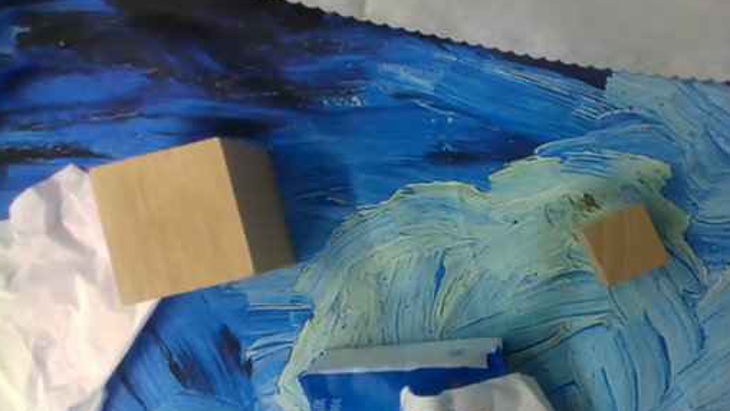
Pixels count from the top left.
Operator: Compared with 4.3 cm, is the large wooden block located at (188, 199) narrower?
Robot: no
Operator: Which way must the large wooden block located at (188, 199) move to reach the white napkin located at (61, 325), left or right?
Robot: left
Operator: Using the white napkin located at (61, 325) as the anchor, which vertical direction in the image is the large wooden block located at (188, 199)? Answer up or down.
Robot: up
